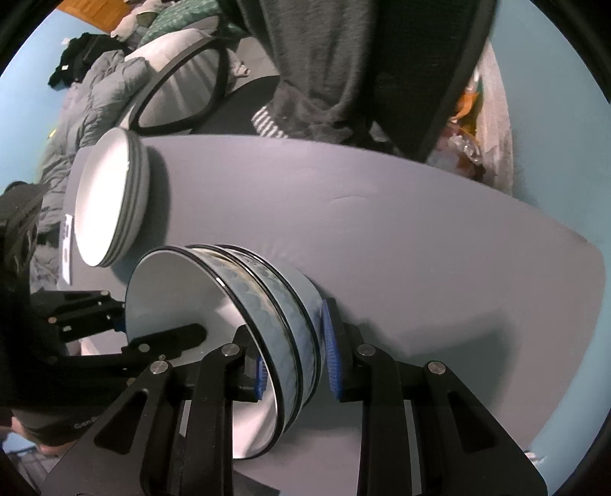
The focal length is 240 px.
What's the z-distance of the point at <199, 314> from the camera?
About 146 mm from the camera.
What's the depth of the point at <204, 410> in this frame?
The point at <204, 410> sits about 49 mm away.
Quick one: depth of the point at <437, 76>?
120 mm or so.
How far does the camera sit from the point at <293, 391>?
Roughly 85 mm from the viewpoint.
Measure the point at <346, 115> to the point at <199, 314>, straight line.
Estimated: 335 mm.
Q: distance between the point at <204, 410> and the point at <437, 76>?
Estimated: 230 mm.
Which sits closer to the camera, the point at <358, 236> or the point at <346, 115>, in this frame?
I'd say the point at <358, 236>.
